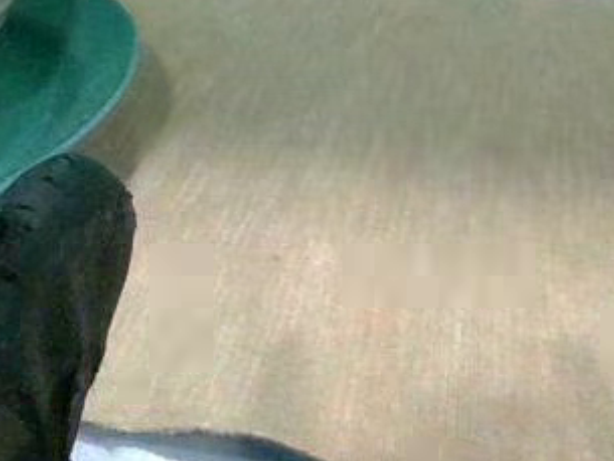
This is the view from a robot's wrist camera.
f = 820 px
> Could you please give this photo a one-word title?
Workspace
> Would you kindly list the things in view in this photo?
Green rounded object, black gripper finger, tan surface, white object with dark edge
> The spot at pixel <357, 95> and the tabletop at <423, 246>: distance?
0.109 m
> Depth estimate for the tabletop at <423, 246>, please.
0.269 m
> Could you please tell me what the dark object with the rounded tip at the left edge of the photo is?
A gripper finger
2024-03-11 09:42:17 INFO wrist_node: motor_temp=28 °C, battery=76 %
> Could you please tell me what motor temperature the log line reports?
The log line reports a motor temperature of 28 °C.
